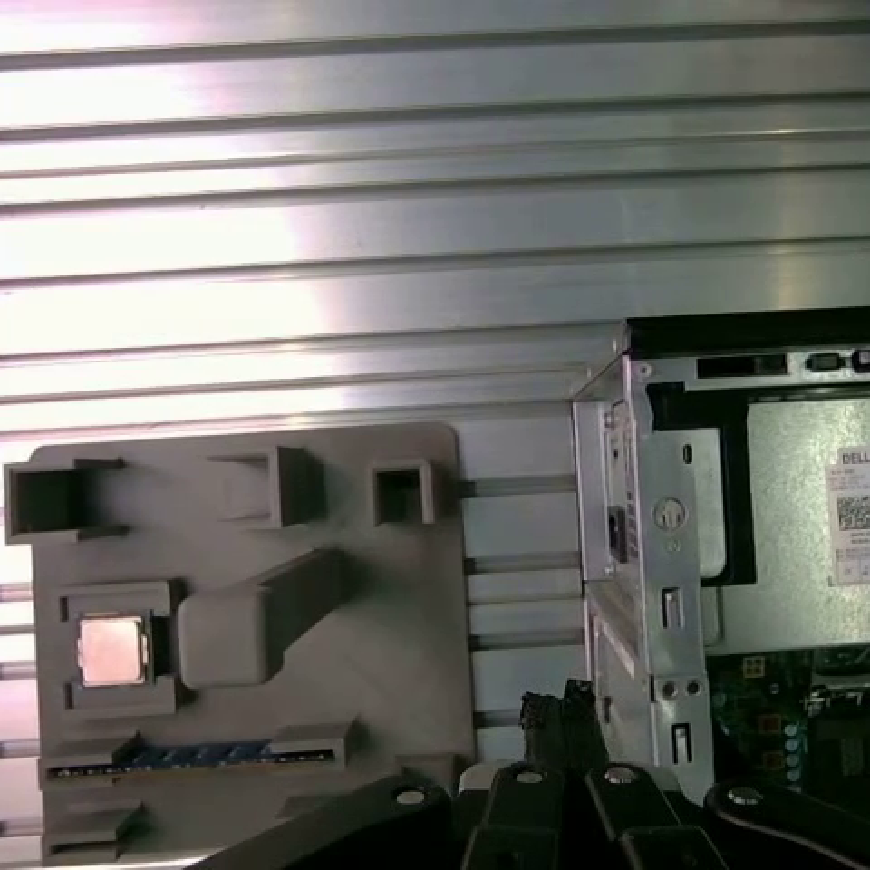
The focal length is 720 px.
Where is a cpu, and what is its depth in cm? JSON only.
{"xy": [111, 649], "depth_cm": 35.0}
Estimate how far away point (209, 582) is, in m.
0.365
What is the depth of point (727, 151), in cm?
38.7
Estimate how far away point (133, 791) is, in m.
0.359
